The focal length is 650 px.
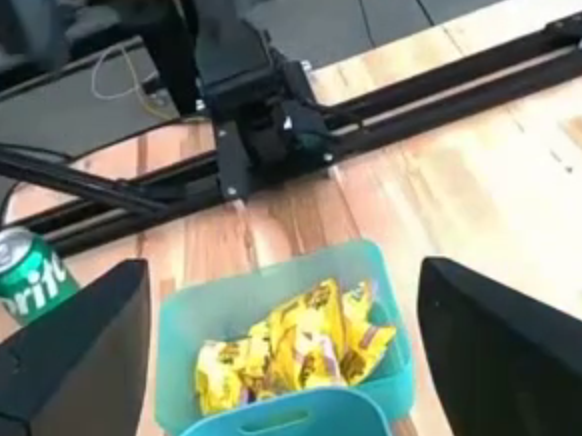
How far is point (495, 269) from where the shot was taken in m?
0.551

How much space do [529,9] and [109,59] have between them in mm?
2516

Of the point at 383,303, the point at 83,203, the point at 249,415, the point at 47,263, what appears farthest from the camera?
the point at 83,203

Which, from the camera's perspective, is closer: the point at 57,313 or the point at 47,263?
the point at 57,313

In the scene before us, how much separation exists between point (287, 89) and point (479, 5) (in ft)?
6.166

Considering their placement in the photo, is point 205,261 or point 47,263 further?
point 205,261

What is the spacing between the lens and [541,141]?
63.6cm

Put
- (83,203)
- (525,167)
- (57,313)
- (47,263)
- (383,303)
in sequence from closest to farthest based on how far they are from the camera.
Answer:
(57,313) < (383,303) < (47,263) < (525,167) < (83,203)

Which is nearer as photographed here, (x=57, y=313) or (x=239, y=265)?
(x=57, y=313)

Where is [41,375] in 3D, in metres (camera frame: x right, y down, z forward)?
(-0.025, 0.016, 0.065)

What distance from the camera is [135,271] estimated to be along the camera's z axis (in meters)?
0.096

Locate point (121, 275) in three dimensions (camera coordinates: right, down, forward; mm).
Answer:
(-26, 8, 96)

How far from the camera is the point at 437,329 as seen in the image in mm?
102

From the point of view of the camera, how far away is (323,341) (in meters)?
0.461

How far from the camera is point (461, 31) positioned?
31.16 inches

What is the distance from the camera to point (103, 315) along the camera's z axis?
0.262 feet

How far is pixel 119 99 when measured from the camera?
2667mm

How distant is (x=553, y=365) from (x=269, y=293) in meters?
0.484

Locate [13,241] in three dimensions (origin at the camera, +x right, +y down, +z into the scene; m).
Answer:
(-0.248, 0.021, 0.561)

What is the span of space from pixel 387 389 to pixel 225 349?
145 millimetres

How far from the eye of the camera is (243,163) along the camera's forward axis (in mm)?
695

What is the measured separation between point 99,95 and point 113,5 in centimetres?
260.8

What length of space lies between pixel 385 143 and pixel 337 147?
51 millimetres
